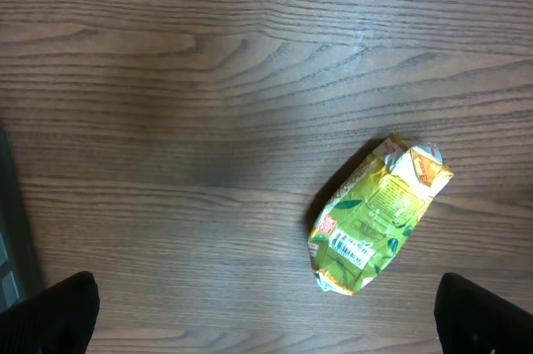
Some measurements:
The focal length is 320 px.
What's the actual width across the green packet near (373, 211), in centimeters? Close to 6.4 centimeters.
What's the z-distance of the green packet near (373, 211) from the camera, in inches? Estimated at 9.6 inches.
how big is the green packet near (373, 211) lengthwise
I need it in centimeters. 13.9 centimeters, roughly.
